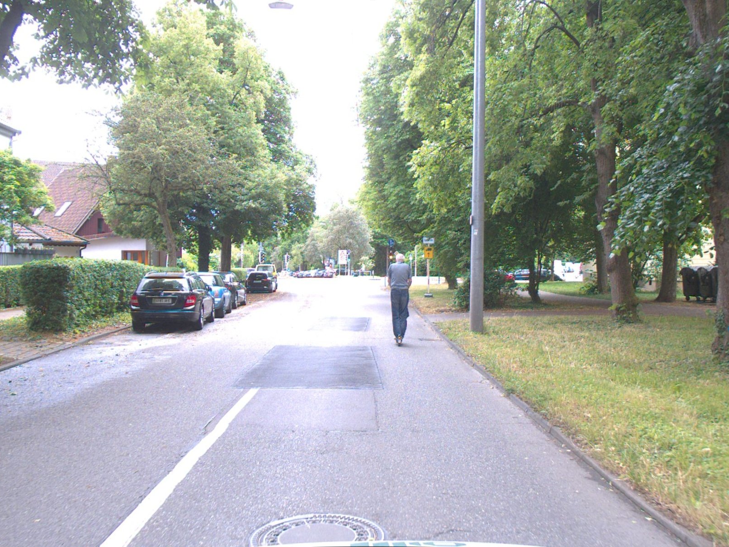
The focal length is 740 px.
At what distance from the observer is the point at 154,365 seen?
12004mm

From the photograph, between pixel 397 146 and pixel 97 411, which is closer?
pixel 97 411

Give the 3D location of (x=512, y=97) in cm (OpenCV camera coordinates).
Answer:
(352, -397, 1740)

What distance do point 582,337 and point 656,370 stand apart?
19.7ft

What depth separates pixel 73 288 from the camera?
16.4m

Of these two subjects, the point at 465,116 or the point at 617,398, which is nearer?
the point at 617,398

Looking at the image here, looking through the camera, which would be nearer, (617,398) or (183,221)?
(617,398)

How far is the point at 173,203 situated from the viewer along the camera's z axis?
121ft

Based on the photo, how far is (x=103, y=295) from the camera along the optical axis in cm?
1982

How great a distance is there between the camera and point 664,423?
6862 mm

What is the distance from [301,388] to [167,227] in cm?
2377

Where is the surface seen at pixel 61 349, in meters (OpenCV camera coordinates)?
(-5.85, 1.40, 14.26)

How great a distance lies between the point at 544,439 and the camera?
273 inches

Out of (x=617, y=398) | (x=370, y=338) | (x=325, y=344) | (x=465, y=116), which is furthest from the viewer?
(x=465, y=116)

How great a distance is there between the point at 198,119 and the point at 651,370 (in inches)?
1062

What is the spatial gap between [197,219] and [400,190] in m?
11.3

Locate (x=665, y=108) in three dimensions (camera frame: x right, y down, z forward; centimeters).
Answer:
(400, -208, 972)

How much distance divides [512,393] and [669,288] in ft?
76.7

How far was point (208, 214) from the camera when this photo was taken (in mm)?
40458

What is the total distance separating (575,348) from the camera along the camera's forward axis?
1334 centimetres

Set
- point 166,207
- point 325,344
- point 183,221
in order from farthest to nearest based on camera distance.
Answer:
point 183,221, point 166,207, point 325,344

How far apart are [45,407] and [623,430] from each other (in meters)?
6.24

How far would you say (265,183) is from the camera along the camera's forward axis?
122 feet
